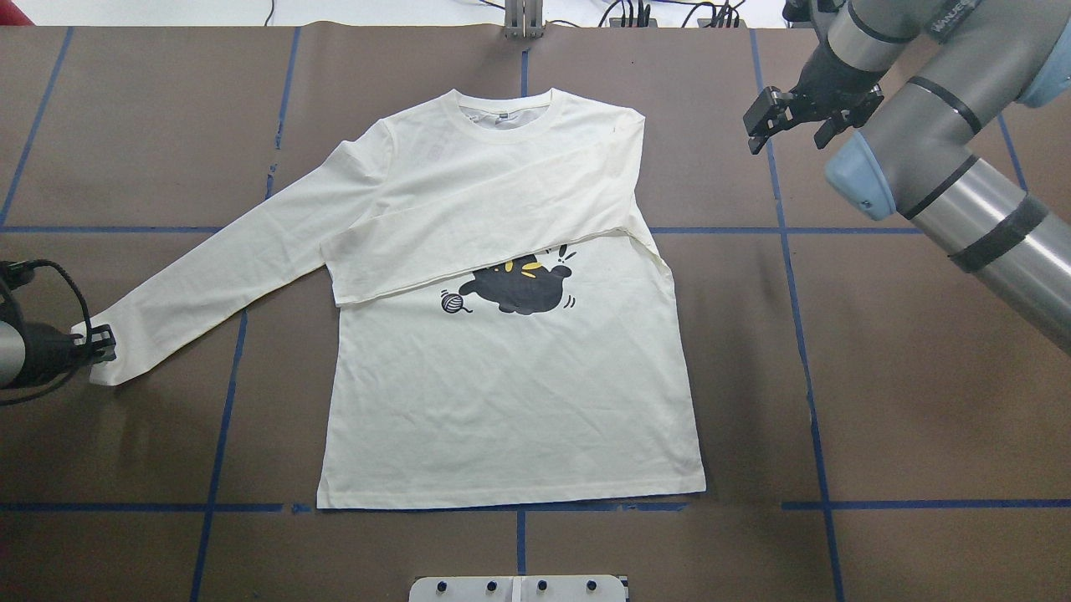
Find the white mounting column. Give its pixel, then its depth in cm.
(567, 588), 71.1 cm
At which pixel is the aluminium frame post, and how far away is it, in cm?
(524, 18), 99.1 cm
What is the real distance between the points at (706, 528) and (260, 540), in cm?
56.7
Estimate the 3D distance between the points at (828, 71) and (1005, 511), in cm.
61.9
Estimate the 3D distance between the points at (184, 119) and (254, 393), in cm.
49.9
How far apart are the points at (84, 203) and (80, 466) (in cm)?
40.3
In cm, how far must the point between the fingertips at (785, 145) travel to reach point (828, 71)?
16.1
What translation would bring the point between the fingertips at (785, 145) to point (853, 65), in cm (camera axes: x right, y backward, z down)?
-0.4, 17.3, -3.4
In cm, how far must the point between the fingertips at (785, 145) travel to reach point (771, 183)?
17.7
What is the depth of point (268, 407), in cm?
79.6
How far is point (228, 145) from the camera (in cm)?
94.0
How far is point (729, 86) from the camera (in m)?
0.999
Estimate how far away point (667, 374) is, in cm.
81.5
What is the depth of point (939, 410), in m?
0.807
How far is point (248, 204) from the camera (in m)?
0.905
